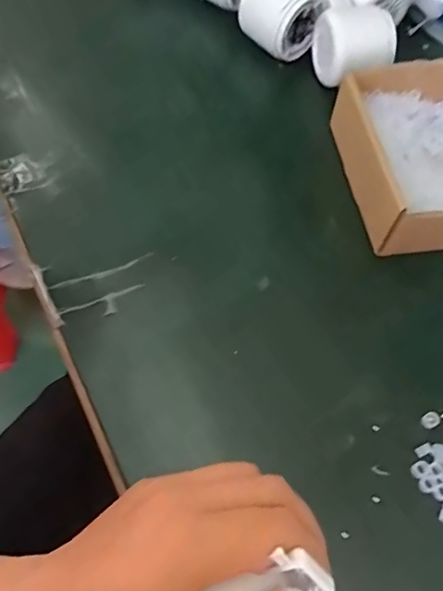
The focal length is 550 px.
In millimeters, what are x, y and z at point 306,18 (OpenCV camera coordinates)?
(70, -226, 440)

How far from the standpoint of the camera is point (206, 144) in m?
0.431

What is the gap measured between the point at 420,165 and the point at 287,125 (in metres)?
0.112

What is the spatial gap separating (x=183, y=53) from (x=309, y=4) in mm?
119

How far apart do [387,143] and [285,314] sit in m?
0.150

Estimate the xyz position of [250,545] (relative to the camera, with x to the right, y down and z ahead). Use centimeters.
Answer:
(1.1, 9.6, 21.1)

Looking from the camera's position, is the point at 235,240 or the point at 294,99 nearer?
the point at 235,240

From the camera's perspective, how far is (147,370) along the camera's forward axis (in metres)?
0.341

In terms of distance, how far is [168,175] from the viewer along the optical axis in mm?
421

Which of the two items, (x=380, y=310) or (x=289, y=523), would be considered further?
(x=380, y=310)

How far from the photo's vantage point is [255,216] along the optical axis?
38.5cm

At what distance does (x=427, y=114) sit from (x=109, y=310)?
28.8 cm

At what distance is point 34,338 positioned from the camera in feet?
3.553

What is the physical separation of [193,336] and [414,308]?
0.154 metres

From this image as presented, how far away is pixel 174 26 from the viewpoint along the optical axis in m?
0.507

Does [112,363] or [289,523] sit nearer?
[289,523]

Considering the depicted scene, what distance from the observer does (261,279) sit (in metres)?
0.363

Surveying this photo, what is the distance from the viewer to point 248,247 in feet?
1.220

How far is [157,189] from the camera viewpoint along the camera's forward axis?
41.4 cm

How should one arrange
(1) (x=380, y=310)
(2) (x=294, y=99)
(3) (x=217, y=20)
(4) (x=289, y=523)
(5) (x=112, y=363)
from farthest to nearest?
(3) (x=217, y=20) → (2) (x=294, y=99) → (1) (x=380, y=310) → (5) (x=112, y=363) → (4) (x=289, y=523)

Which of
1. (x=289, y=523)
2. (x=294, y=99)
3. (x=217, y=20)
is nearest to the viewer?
(x=289, y=523)

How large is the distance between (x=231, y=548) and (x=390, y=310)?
0.214m

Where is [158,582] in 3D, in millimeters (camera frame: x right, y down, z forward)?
(-22, 104, 201)
